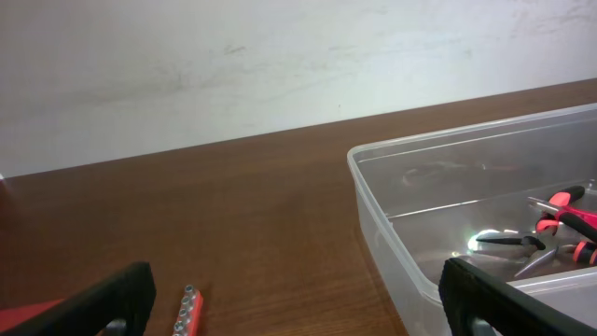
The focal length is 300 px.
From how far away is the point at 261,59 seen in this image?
56.5 cm

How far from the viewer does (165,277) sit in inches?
12.99

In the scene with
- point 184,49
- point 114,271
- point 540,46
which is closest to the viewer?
point 114,271

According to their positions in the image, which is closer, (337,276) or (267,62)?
(337,276)

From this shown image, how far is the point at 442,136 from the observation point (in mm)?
316

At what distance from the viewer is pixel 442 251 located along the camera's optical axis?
0.310 metres

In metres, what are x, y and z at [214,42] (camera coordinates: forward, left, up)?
(0.543, 0.155, 0.227)

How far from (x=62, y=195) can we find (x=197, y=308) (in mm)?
407

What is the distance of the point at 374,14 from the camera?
550mm

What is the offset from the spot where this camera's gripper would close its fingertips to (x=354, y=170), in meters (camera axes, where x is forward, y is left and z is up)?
(0.179, -0.050, 0.032)

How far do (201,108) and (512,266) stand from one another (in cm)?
54.4

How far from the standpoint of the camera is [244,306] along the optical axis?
0.285 m

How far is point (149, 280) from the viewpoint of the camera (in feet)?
0.306

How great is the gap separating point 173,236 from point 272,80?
34.2 cm

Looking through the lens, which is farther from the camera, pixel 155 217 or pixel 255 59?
pixel 255 59

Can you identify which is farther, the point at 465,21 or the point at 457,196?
the point at 465,21

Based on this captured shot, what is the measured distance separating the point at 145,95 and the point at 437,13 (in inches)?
22.56

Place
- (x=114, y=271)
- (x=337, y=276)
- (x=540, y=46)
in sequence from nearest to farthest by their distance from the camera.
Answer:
(x=337, y=276)
(x=114, y=271)
(x=540, y=46)

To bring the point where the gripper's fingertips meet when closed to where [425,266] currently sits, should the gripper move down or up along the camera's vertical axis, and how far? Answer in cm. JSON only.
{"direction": "down", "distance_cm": 6.3}

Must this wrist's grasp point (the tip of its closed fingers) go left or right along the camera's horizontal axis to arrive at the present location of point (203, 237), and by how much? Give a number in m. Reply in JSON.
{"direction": "left", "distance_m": 0.120}

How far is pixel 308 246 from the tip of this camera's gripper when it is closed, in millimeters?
251

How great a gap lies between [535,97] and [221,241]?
0.664m

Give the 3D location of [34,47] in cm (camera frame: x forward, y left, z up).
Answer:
(51.6, 45.8, 20.9)

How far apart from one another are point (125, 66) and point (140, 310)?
57.8 cm

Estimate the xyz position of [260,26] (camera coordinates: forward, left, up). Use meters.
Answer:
(0.540, 0.070, 0.254)

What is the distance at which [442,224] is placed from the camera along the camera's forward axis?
34.2 cm

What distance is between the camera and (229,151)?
581 millimetres
